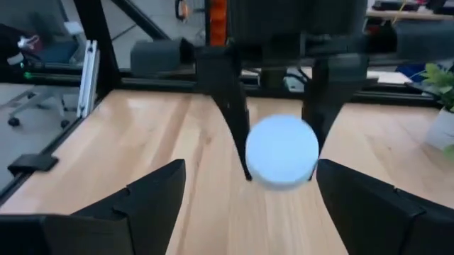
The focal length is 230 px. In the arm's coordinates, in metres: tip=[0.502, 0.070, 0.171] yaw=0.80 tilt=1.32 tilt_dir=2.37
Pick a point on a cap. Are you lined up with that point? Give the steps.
Cap: at (281, 152)
Where the gripper would land, going straight down: (250, 167)
Offset right in the image ≈ 0.016 m
Offset up in the image ≈ 0.005 m
Image right, in the arm's axes = (cos(yaw), sin(yaw)) = (cos(0.80), sin(0.80)) = (0.697, 0.717)
Image up, in the arm's axes = (-sin(yaw), cos(yaw)) = (-0.717, 0.697)
Move = offset right * image right + offset up * image up = 0.016 * (0.697, 0.717) + 0.005 * (-0.717, 0.697) = (0.008, 0.015) m
New position = tip + move = (0.502, 0.070) + (0.008, 0.015) = (0.510, 0.085) m
Distance to move = sqrt(0.008^2 + 0.015^2) = 0.017 m
Lined up (within 0.02 m)? 0.017 < 0.02, so yes
